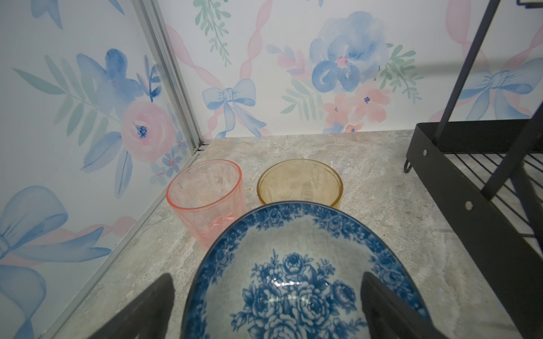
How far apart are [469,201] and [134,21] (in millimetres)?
584

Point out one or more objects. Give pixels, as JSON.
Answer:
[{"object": "pink tumbler", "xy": [206, 199]}, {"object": "amber tumbler", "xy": [300, 182]}, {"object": "blue-patterned bowl", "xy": [293, 264]}]

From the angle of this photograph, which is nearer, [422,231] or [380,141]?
[422,231]

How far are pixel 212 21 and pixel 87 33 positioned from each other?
0.715 feet

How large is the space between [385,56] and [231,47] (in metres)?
0.325

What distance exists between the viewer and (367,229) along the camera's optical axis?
0.121 meters

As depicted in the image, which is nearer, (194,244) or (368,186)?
(194,244)

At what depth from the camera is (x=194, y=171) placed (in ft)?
0.778

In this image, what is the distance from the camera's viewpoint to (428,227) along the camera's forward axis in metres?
0.233

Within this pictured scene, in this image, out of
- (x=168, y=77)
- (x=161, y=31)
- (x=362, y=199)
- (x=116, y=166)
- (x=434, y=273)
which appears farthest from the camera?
(x=168, y=77)

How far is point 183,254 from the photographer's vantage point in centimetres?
24.8

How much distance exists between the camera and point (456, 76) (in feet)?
1.270

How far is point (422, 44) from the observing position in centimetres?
36.9

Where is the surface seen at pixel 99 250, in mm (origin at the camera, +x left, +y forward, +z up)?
(272, 309, -116)

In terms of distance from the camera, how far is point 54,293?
0.250m

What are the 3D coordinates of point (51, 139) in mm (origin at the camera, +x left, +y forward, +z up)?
(285, 251, 43)

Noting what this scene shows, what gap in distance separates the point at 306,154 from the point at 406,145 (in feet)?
0.640

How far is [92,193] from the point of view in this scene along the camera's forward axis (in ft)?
0.983
